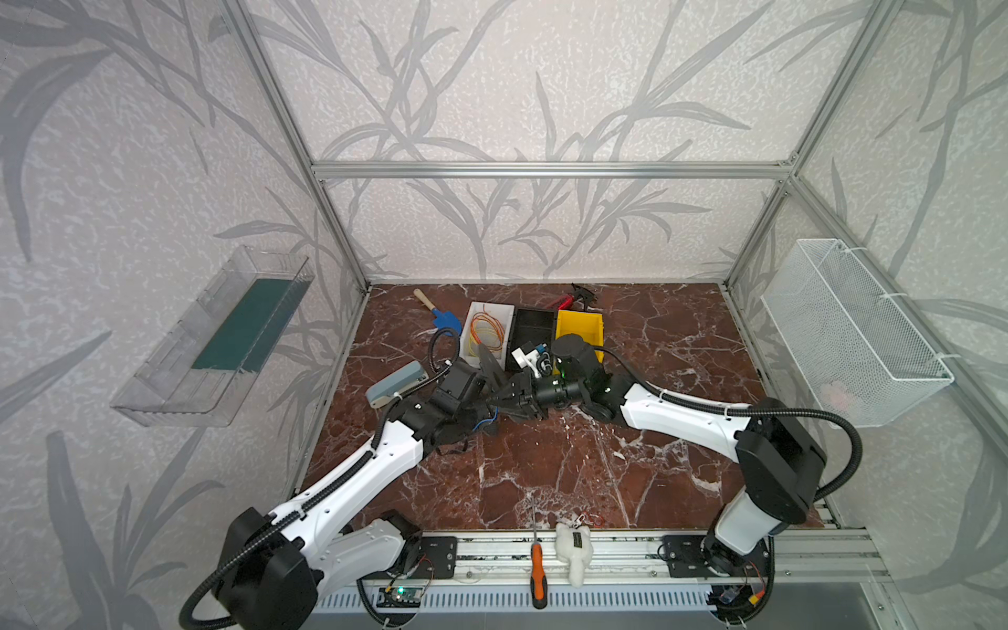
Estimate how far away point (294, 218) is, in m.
0.93
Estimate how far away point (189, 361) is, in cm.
65.1
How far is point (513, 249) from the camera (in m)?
1.19
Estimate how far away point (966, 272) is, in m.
0.61
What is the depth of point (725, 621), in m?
0.69
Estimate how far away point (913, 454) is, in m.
0.69
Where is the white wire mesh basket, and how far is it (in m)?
(867, 357), 0.633 m
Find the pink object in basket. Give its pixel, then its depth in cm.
(835, 393), 74.5 cm
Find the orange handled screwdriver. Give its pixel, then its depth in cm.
(538, 586), 69.9 cm
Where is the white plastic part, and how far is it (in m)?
(573, 545), 0.735 m
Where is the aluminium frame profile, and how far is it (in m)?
(743, 171), 0.962 m
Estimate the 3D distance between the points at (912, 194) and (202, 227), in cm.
126.3
